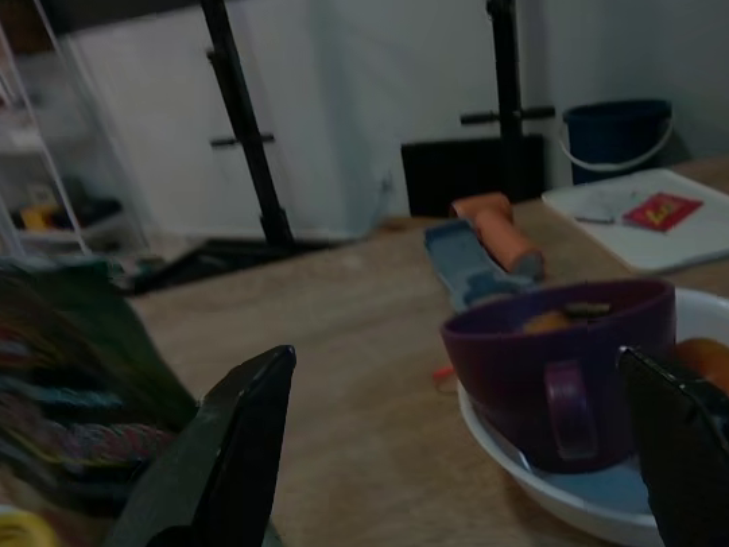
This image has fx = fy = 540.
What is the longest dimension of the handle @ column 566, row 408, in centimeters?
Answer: 3.3 centimeters.
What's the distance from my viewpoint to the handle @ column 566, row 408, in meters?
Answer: 0.173 meters.
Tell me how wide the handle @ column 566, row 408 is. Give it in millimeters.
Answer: 13 millimeters.
